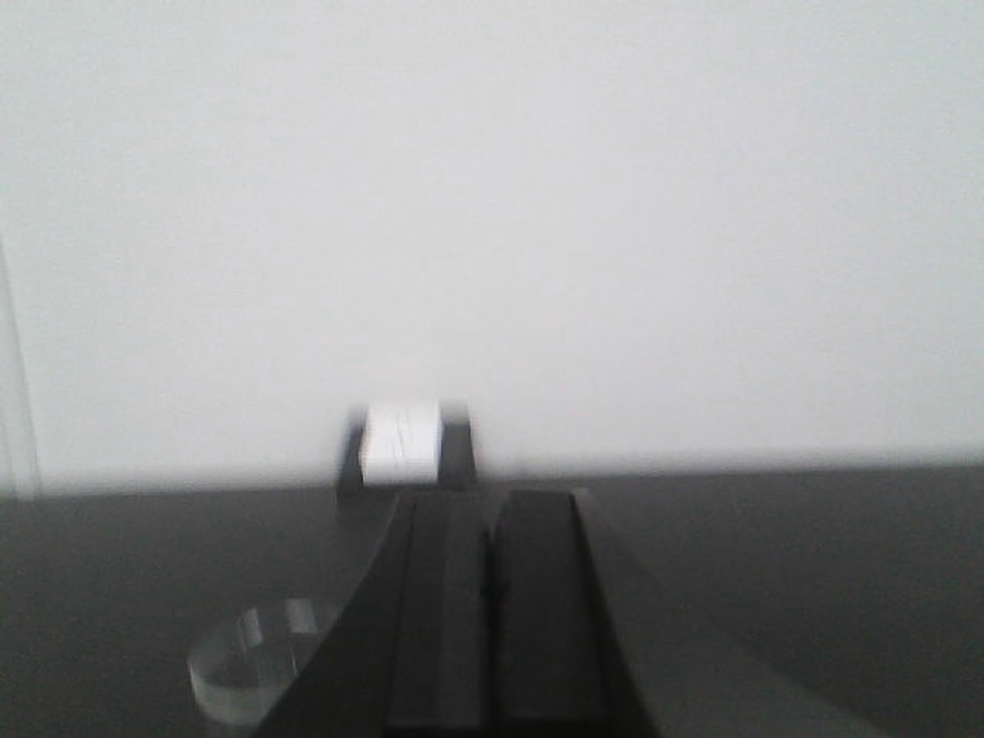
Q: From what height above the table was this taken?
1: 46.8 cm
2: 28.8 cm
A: 2
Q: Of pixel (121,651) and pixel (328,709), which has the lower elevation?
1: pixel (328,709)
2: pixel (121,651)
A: 2
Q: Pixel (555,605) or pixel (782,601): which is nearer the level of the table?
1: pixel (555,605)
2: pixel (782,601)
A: 2
